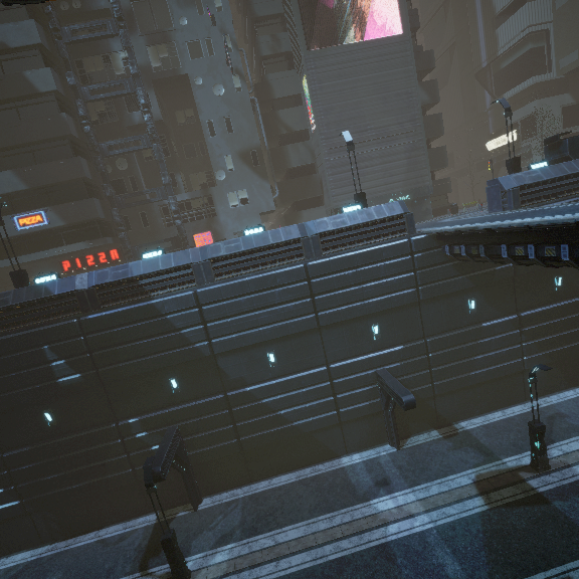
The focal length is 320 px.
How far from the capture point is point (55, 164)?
2396cm

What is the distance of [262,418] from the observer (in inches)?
715

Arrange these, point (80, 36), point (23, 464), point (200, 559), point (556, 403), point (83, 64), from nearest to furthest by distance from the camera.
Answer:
point (200, 559) < point (23, 464) < point (556, 403) < point (80, 36) < point (83, 64)

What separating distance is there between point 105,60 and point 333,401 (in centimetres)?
3106

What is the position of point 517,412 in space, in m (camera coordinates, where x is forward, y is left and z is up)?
(19.49, -14.05, -7.62)

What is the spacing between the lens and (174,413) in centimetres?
1754

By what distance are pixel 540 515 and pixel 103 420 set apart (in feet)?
69.5

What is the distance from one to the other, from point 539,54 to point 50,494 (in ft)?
198

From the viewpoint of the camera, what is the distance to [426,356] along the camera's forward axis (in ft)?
61.9

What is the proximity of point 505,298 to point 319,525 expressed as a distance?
53.4 ft

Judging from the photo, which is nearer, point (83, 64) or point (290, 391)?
point (290, 391)

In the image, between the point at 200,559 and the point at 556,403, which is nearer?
the point at 200,559

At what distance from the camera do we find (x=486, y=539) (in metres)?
12.7

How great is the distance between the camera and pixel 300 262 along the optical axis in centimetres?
1767

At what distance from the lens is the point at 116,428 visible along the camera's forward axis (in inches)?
683

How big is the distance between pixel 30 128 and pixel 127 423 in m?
22.0

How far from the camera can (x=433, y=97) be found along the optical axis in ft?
101

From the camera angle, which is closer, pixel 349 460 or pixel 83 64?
pixel 349 460

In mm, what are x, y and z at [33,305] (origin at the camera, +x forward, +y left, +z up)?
(16613, 13114, -823)

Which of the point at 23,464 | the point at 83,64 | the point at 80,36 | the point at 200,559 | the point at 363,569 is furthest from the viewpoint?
the point at 83,64

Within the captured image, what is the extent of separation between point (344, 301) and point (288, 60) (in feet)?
79.9

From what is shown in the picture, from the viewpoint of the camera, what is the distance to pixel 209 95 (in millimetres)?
27301

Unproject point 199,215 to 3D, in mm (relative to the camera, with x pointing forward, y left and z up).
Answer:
(28452, 7864, 6429)
